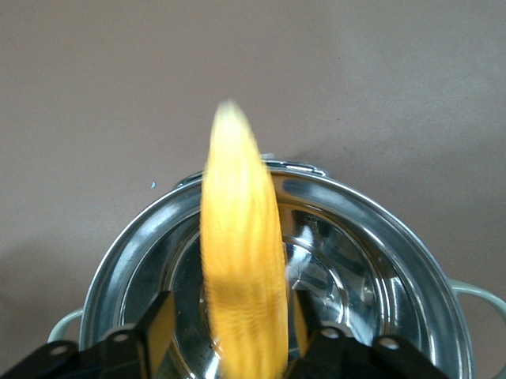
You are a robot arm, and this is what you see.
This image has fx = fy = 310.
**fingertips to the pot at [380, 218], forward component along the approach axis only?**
1.7 cm.

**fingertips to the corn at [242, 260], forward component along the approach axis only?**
1.2 cm.

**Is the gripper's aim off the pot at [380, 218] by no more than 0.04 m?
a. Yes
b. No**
b. No

